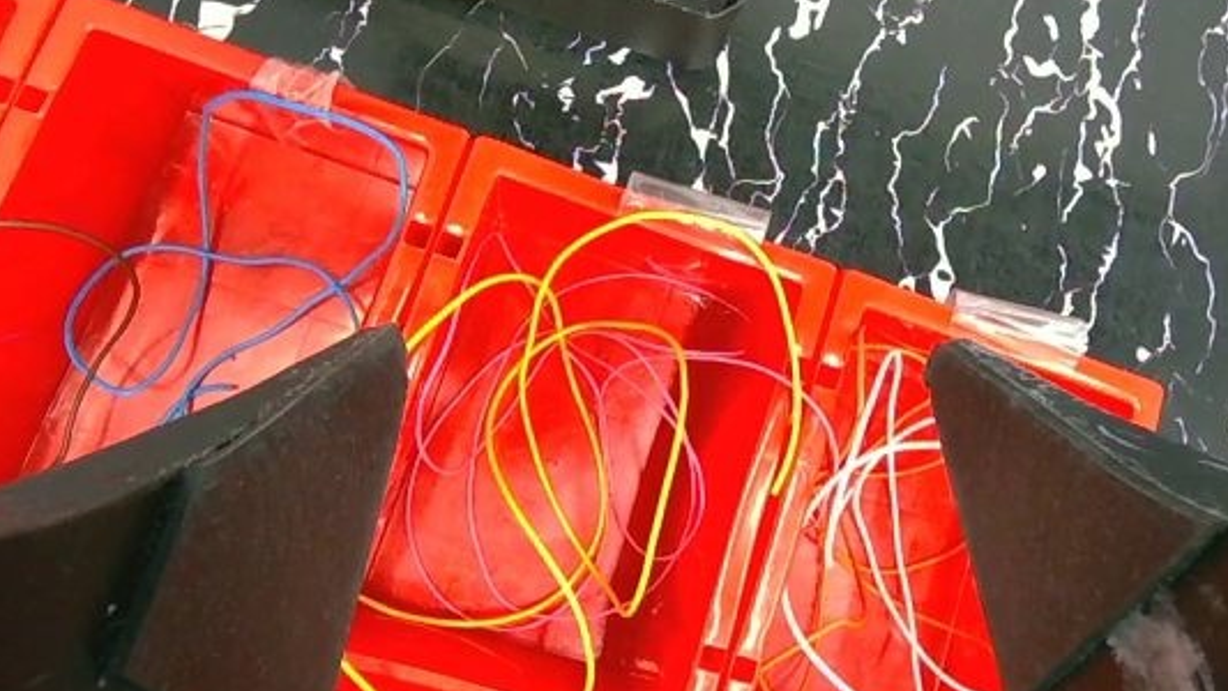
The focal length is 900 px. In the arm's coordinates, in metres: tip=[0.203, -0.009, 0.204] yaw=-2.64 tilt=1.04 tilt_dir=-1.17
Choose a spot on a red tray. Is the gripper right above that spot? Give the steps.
Red tray: at (475, 682)
Where the gripper would land: (586, 374)
Error right in the image ≈ -0.034 m
Error up in the image ≈ -0.097 m
Image right, in the arm's axes = (cos(yaw), sin(yaw)) = (cos(-2.64), sin(-2.64)) = (-0.877, -0.481)
Image up, in the arm's axes = (-sin(yaw), cos(yaw)) = (0.481, -0.877)
Move = error right × image right + error up × image up = -0.034 × (-0.877, -0.481) + (-0.097) × (0.481, -0.877) = (-0.017, 0.101) m
Target = tip + move = (0.203, -0.009) + (-0.017, 0.101) = (0.186, 0.092) m
Distance to move = √((-0.017)² + 0.101²) = 0.102 m
Lined up (within 0.02 m)? 0.102 ≥ 0.02, so no
